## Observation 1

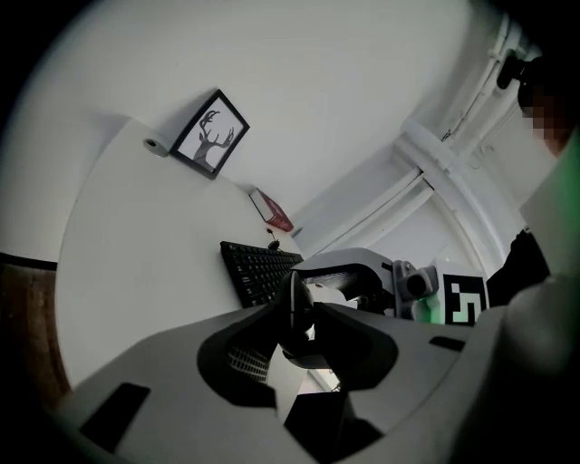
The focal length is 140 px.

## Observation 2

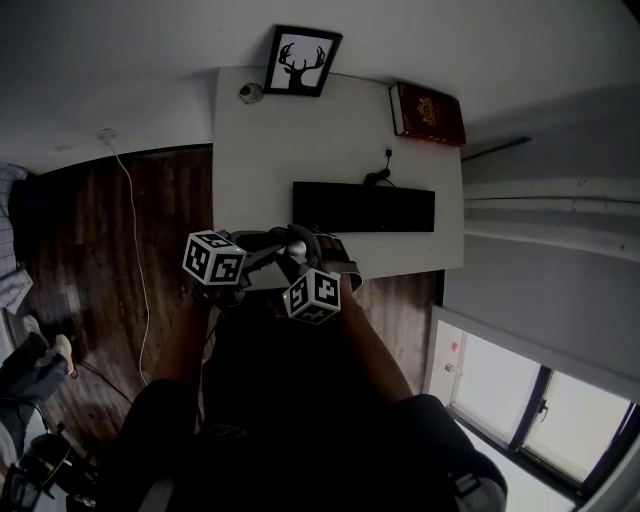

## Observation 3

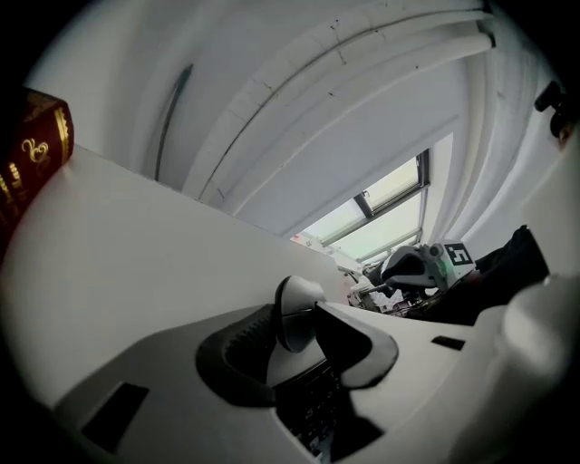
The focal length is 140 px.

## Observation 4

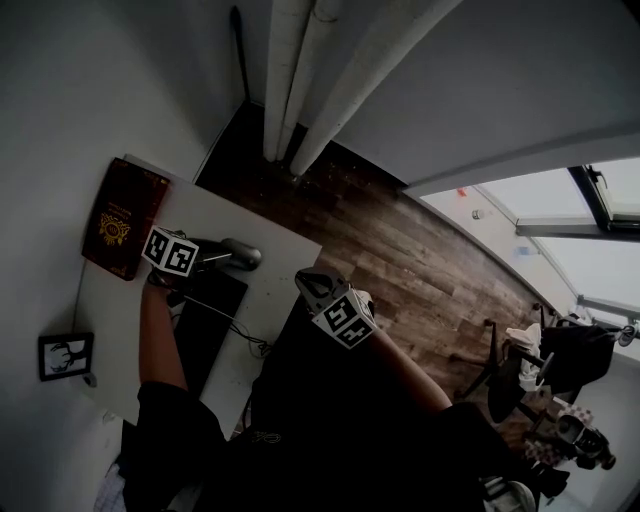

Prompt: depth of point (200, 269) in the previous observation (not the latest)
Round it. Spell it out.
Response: Ten centimetres.

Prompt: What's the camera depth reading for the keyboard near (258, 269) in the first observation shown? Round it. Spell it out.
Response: Twenty-five centimetres.

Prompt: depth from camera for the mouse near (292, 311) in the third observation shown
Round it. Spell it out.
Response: Nine centimetres.

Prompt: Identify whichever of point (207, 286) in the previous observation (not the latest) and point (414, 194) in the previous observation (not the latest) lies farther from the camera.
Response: Point (414, 194) in the previous observation (not the latest).

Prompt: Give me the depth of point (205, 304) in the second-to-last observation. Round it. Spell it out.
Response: Eight centimetres.

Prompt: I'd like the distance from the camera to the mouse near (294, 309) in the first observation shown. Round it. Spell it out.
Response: Nine centimetres.

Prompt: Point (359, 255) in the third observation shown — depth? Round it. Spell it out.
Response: Two hundred forty-nine centimetres.

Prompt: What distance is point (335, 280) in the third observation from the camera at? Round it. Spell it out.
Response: Twenty-seven centimetres.

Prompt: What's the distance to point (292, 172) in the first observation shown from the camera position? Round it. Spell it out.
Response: Sixty-seven centimetres.

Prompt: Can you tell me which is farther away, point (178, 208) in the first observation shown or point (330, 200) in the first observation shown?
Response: Point (330, 200) in the first observation shown.

